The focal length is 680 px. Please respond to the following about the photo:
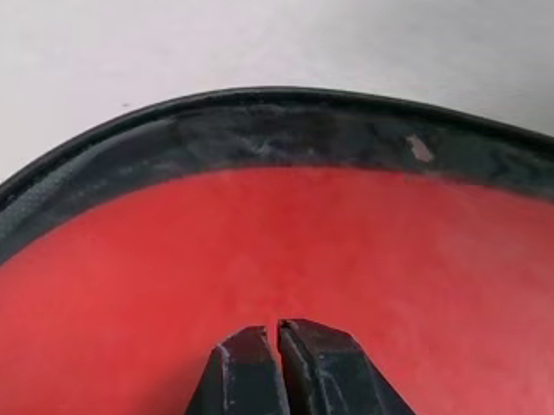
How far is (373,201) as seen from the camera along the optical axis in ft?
0.486

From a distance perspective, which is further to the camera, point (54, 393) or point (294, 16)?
point (294, 16)

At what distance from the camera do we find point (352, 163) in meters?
0.155

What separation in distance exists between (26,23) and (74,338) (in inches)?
6.06

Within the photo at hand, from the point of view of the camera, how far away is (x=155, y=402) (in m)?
0.102

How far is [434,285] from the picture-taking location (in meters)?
0.134

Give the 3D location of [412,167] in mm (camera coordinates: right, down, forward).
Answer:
(30, -9, 159)

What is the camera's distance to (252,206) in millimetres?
138

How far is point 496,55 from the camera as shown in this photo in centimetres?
24.8

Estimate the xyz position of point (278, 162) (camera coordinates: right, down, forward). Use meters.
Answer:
(0.000, -0.010, 0.149)

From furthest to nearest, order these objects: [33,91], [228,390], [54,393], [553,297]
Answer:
[33,91] > [553,297] > [54,393] > [228,390]

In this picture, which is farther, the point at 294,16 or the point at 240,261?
the point at 294,16

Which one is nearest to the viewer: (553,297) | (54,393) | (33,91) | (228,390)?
(228,390)

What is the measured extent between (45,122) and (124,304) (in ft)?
0.287

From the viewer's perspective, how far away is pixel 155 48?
22.3 centimetres

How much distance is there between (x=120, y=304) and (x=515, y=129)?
10.5 centimetres

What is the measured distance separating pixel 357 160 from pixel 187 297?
2.24 inches

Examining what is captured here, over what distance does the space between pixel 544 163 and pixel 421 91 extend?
0.066m

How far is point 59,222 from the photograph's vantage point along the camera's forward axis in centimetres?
12.4

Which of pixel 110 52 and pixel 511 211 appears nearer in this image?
pixel 511 211

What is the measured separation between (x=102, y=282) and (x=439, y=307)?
0.208 feet

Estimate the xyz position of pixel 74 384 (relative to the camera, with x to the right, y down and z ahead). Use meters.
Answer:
(-0.032, 0.028, 0.101)

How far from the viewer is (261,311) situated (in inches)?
4.76
